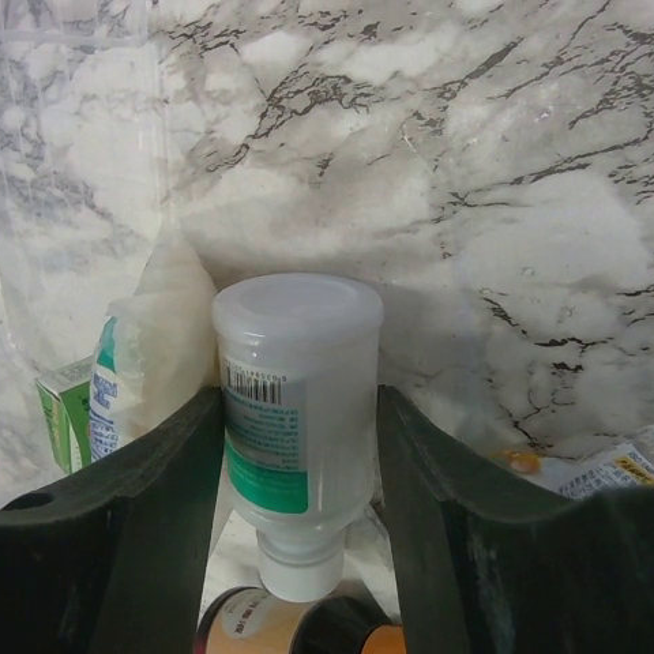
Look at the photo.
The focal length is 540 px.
- Sideways, where's the amber bottle @ (279,630) compared to the fingertips in centimetres? Count left as positive.
= 1.0
- How far in the gripper's pointing direction does the green carton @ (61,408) lie beyond the fingertips in centimetres?
= 0.9
- Find the depth of the white plastic bottle @ (297,408). Answer in centimetres.
= 13.4
- Sideways move to line up with the green carton, please. Answer in centimetres. Positive means left.
= 7.7
- Range to the amber bottle @ (279,630) in centimetres?
= 19.1
